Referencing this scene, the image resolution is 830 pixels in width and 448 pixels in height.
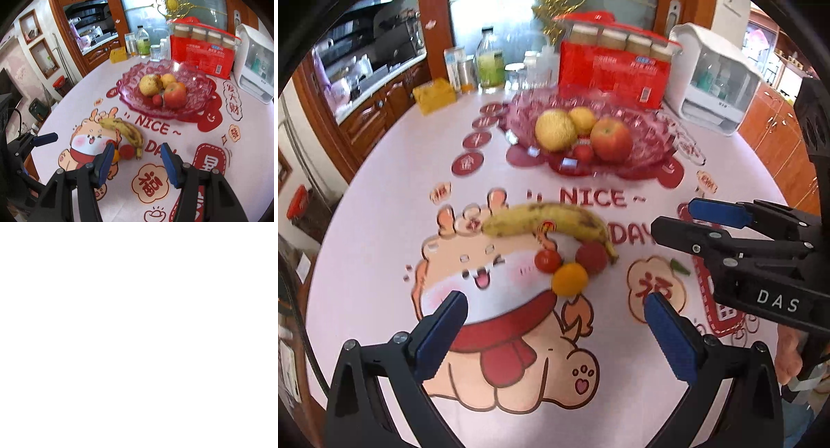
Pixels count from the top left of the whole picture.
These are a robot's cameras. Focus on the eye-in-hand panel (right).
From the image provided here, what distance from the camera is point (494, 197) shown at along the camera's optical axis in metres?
0.270

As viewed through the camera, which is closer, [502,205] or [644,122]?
[502,205]

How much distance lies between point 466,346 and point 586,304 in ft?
0.423

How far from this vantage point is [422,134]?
35.8 cm

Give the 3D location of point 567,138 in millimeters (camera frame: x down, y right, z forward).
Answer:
(-133, 21, 276)

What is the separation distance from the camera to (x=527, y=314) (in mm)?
198

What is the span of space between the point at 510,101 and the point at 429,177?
0.589ft

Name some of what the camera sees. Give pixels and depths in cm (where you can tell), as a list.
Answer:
- small orange (569,279): 19.2 cm
- red fruit (591,257): 20.5 cm
- pink glass bowl (650,144)
- cherry tomato (548,260): 20.5 cm
- white dispenser (720,82)
- yellow box (435,95): 38.5 cm

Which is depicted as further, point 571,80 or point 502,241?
point 571,80

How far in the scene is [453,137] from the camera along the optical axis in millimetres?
347

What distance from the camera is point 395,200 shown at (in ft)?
0.869

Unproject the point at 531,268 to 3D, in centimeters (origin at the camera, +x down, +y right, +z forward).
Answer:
(3.7, -2.3, 22.2)

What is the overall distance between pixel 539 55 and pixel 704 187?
0.478 metres

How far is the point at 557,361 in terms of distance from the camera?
17.5 cm

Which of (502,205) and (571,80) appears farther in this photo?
(571,80)

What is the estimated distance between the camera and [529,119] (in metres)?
0.317

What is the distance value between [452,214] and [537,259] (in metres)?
0.134

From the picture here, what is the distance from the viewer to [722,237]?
79 mm
